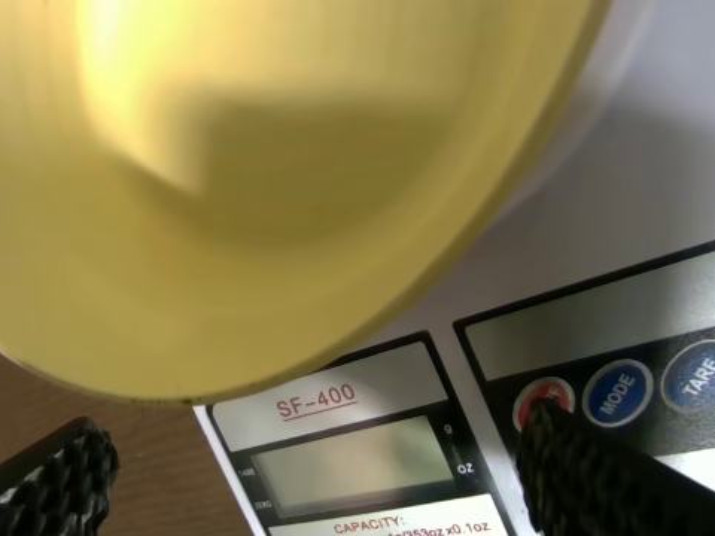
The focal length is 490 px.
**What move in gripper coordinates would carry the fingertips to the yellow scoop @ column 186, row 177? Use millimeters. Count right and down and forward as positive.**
(-28, -42, +38)

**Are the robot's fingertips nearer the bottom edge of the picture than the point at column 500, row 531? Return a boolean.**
false

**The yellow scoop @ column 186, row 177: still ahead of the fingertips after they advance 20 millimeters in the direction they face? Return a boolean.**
true

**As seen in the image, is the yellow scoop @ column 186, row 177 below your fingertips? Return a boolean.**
false

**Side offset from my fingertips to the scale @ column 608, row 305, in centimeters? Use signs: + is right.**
+6

